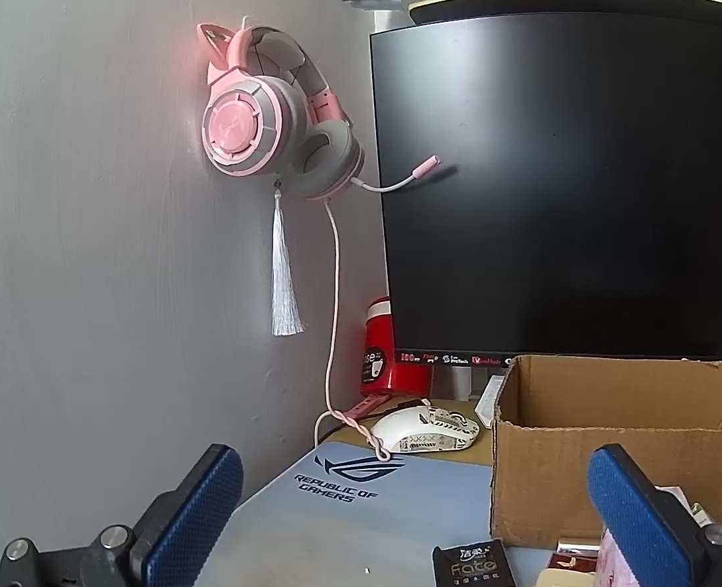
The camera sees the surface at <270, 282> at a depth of 44.1 centimeters.
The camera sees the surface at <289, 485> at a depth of 35.9 centimeters.
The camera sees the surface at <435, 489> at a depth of 33.2 centimeters.
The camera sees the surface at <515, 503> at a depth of 23.0 centimeters.
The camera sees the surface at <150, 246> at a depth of 30.8 centimeters.
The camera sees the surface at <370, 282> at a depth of 62.4 centimeters.
